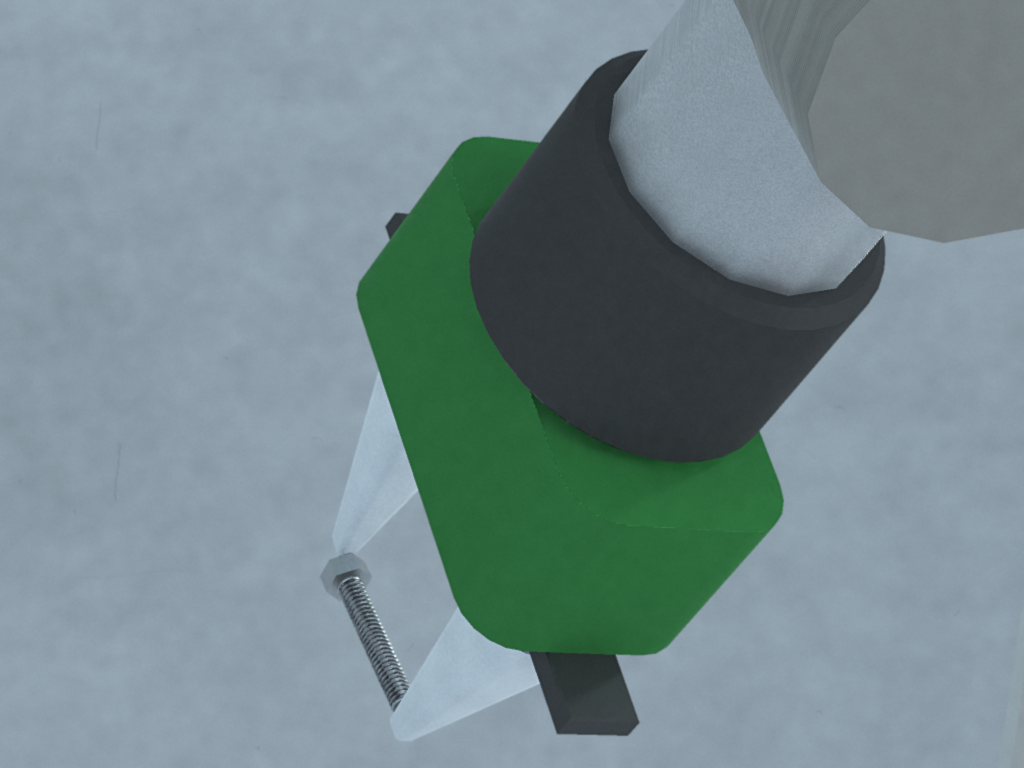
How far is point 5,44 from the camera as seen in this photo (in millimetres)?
3028

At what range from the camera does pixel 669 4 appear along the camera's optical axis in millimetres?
3076

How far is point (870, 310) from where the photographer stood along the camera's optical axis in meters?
2.847

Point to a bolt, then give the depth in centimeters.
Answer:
(351, 589), 95.6 centimeters

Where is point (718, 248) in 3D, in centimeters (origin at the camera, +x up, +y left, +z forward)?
(2.6, -4.0, 82.0)

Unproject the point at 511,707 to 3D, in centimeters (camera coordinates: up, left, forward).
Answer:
(-19.5, 0.0, 258.6)

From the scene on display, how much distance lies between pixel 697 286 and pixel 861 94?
0.072 m

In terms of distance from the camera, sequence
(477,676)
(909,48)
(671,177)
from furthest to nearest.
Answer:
(477,676) > (671,177) > (909,48)

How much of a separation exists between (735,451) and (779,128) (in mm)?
96

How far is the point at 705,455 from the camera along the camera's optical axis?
33.80 inches

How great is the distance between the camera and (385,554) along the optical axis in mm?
2676

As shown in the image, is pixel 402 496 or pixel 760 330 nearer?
pixel 760 330

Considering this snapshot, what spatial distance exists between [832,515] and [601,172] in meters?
1.896

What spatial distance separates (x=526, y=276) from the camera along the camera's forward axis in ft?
2.764

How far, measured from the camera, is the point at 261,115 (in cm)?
297.8

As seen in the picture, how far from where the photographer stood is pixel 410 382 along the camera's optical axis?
891 millimetres

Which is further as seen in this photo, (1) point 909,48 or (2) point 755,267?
(2) point 755,267

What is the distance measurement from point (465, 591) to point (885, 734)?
173.2 centimetres
